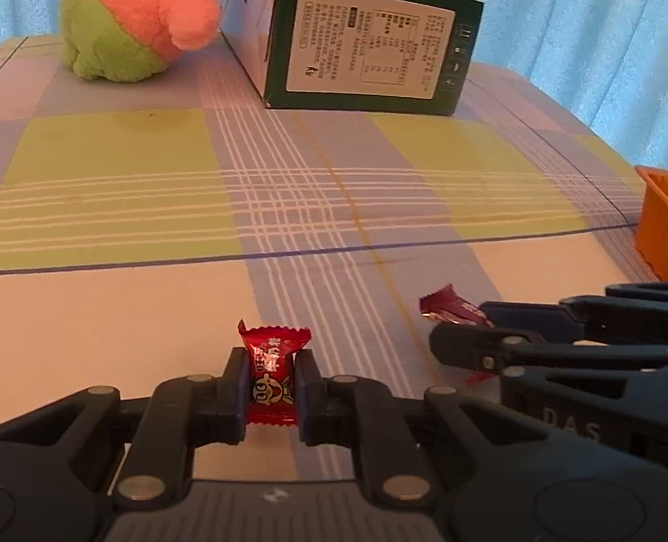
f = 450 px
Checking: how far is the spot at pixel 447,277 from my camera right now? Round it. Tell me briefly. Approximately 0.26m.
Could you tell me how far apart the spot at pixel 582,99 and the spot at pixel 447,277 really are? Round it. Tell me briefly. Just about 0.72m.
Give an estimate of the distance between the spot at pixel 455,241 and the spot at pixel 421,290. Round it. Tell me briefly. Roughly 0.06m.
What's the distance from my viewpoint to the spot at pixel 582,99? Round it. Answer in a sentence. It's about 0.74m away.
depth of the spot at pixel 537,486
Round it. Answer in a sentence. I'd estimate 0.06m.
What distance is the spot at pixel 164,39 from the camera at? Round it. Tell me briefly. Roughly 0.33m from the viewpoint.
